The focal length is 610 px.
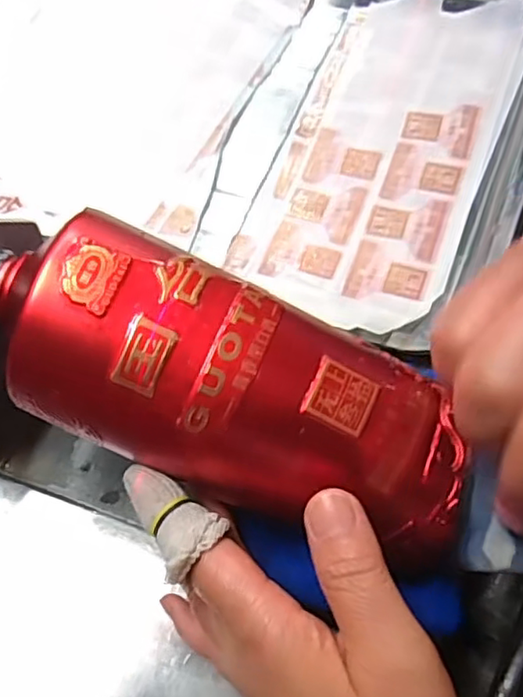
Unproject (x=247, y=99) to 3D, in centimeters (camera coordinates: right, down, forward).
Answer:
(-1.6, -16.0, 47.6)

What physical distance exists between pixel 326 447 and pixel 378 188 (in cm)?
24.4

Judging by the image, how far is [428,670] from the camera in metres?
0.172

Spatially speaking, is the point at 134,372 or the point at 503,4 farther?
the point at 503,4

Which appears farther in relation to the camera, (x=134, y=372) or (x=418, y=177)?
(x=418, y=177)

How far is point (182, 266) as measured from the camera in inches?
9.01

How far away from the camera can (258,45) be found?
1.622ft

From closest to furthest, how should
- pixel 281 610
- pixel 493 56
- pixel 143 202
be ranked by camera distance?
pixel 281 610 → pixel 143 202 → pixel 493 56

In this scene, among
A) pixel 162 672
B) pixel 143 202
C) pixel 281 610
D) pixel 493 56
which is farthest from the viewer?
pixel 493 56

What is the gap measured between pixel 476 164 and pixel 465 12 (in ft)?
0.410

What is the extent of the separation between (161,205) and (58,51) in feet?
0.517

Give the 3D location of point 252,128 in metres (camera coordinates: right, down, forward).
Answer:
(-0.012, -0.137, 0.458)

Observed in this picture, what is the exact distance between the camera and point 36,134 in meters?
0.437

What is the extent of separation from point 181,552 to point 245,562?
0.023 metres

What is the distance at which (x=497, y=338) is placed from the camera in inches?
6.86

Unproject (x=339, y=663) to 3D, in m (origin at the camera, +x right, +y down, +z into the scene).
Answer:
(0.025, 0.100, 0.181)

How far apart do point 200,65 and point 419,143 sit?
16.1cm

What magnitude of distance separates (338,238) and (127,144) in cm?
15.6

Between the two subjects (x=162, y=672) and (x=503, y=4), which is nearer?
(x=162, y=672)

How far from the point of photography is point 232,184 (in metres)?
0.436

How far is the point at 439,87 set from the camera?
0.481 meters

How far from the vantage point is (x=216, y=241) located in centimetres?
41.0

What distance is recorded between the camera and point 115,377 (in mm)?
211
